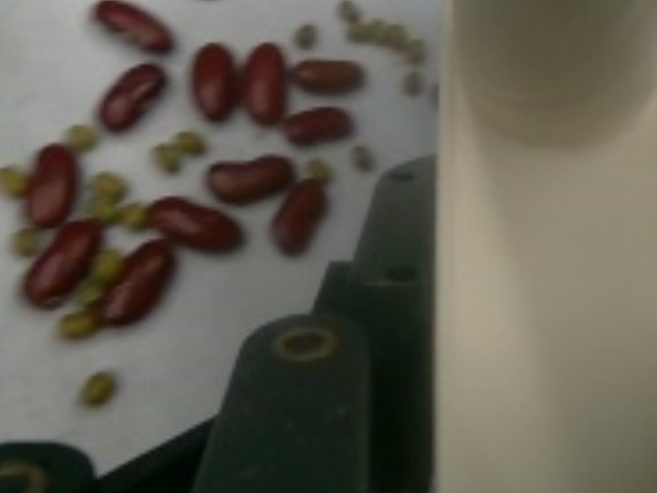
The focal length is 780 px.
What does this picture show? Dark red beans and small green beans lie scattered on a pale surface, with dark gripper parts and a cream-coloured object in the foreground.
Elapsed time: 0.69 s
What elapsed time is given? The elapsed time given is 0.69 s.
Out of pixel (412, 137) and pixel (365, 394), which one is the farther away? From the camera's viewpoint, the farther of pixel (412, 137) and pixel (365, 394) is pixel (412, 137).
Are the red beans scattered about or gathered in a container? They are scattered about on the surface.
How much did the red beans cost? The photo can't tell.
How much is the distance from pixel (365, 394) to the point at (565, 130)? The direct distance between pixel (365, 394) and the point at (565, 130) works out to 3.9 cm.
